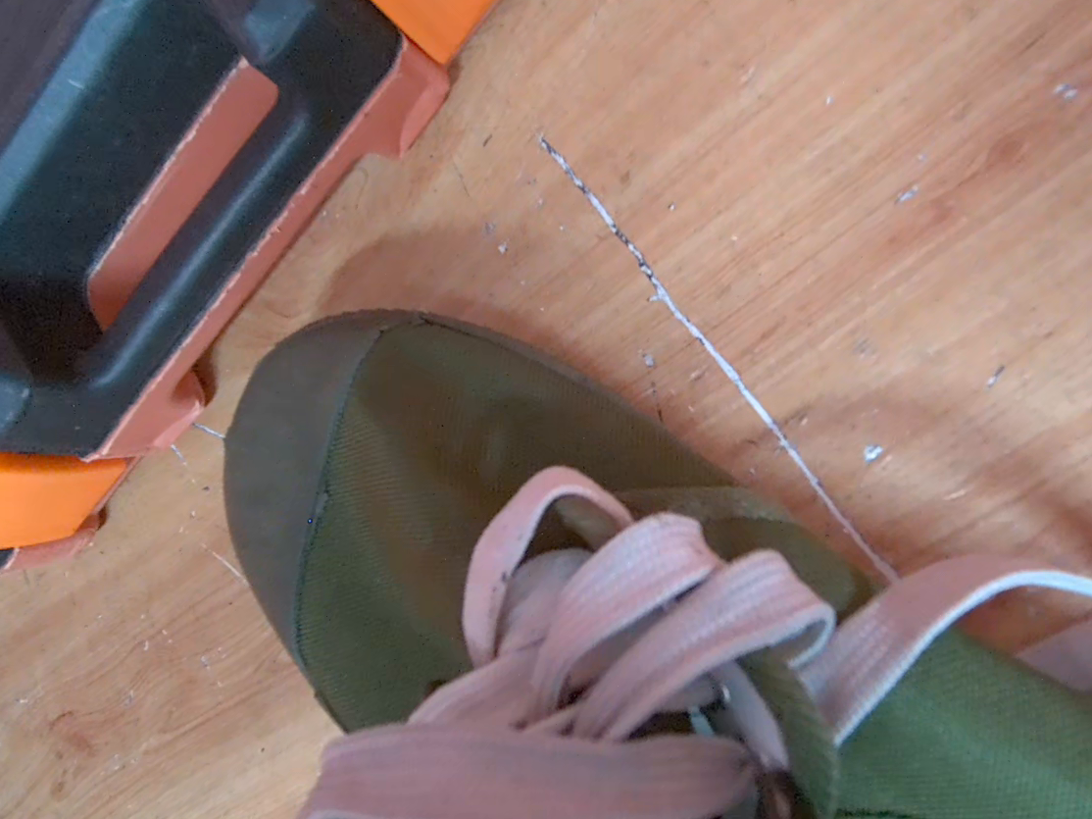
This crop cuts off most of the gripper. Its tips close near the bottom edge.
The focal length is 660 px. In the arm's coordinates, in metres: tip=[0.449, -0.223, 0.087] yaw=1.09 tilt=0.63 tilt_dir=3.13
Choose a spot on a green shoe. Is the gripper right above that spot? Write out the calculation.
Green shoe: at (389, 552)
Where the gripper would land: (725, 678)
Error right in the picture ≈ -0.060 m
Error up in the picture ≈ 0.032 m
Picture right, in the arm's axes = (cos(yaw), sin(yaw)) = (cos(1.09), sin(1.09)) = (0.462, 0.887)
Picture up, in the arm's axes = (-sin(yaw), cos(yaw)) = (-0.887, 0.462)
Move = error right × picture right + error up × picture up = -0.060 × (0.462, 0.887) + 0.032 × (-0.887, 0.462) = (-0.056, -0.038) m
Goal = tip + move = (0.449, -0.223) + (-0.056, -0.038) = (0.393, -0.261) m
Length of the move = √((-0.056)² + (-0.038)²) = 0.068 m
Lined up (within 0.02 m)? 0.068 ≥ 0.02, so no
